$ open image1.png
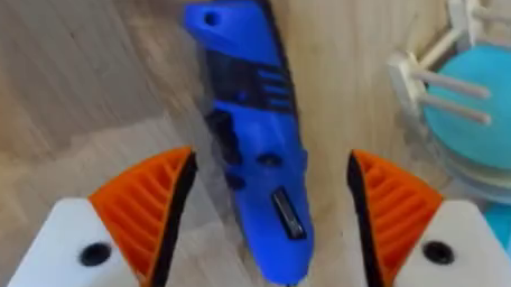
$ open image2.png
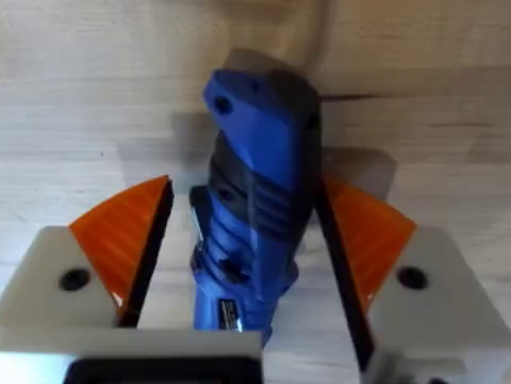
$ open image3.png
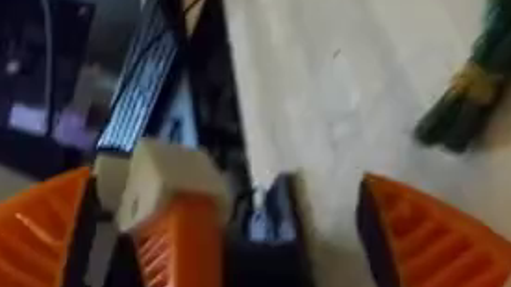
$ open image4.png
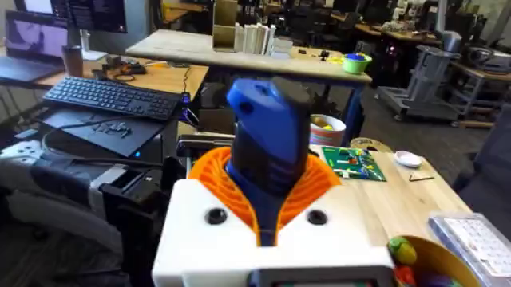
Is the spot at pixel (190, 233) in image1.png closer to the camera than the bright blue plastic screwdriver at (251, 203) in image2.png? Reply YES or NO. NO.
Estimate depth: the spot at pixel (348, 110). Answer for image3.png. 21 inches.
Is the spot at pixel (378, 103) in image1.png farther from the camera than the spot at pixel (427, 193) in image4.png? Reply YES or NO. NO.
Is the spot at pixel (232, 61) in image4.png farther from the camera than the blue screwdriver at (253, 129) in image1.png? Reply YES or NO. YES.
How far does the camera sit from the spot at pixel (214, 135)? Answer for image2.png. 7 inches.
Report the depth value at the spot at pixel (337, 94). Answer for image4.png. 149 inches.
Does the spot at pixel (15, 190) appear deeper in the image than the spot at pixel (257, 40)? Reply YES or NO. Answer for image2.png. YES.
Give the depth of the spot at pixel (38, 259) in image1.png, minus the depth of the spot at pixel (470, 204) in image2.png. -2 inches.
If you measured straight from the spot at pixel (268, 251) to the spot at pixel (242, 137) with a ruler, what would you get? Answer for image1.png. 3 inches.
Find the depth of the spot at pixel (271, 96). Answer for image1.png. 8 inches.
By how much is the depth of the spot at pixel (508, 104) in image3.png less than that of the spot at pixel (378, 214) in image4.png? 12 inches.
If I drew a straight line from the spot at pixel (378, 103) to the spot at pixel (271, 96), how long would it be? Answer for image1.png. 5 inches.
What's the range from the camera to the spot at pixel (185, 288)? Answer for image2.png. 10 inches.
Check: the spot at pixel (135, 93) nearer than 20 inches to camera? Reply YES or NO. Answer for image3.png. NO.
